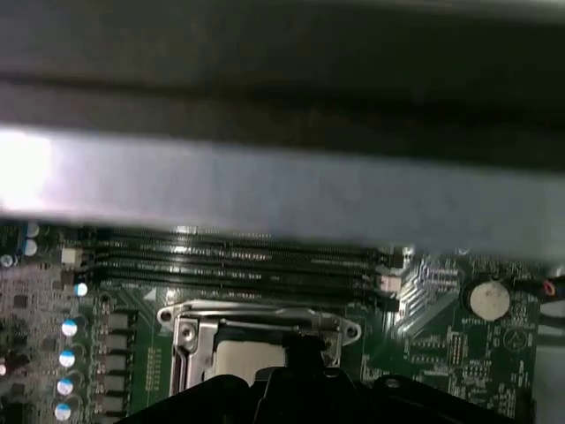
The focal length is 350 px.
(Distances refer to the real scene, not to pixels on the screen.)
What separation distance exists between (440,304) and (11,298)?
0.730ft

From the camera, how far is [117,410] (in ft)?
0.573

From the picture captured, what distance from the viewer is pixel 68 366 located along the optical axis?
171 millimetres

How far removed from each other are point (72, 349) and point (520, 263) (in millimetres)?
234

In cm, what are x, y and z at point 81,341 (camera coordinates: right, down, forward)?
(-10.4, 6.4, 17.8)

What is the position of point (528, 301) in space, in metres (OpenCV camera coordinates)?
(0.128, 0.044, 0.180)

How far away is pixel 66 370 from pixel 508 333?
9.06 inches

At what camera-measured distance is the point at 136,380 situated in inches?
7.03

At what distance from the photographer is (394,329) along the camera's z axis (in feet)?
0.589

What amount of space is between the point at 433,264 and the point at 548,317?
8.1cm

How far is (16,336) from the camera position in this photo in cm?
17.9

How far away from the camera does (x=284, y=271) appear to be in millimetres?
177

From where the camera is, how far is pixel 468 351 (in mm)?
180

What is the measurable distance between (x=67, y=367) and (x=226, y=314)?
8.8 centimetres

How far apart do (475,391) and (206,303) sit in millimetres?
148

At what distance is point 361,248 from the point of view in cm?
17.7

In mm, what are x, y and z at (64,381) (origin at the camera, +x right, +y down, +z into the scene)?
(-108, 81, 170)

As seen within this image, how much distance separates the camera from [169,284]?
17.8 centimetres
